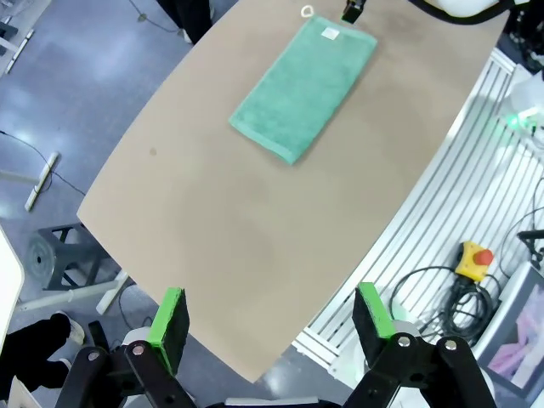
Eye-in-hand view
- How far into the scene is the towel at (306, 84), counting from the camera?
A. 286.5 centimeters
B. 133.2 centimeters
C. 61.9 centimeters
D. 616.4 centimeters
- C. 61.9 centimeters
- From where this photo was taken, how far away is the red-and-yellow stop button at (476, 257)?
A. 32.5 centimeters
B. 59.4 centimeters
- B. 59.4 centimeters
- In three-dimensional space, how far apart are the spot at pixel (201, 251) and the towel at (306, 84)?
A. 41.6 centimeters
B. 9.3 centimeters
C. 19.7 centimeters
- A. 41.6 centimeters
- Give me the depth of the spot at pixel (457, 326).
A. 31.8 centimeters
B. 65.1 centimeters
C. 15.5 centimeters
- B. 65.1 centimeters
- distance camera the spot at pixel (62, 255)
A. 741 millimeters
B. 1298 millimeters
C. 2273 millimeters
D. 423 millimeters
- B. 1298 millimeters
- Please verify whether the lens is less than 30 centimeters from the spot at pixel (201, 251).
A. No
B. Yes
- A. No
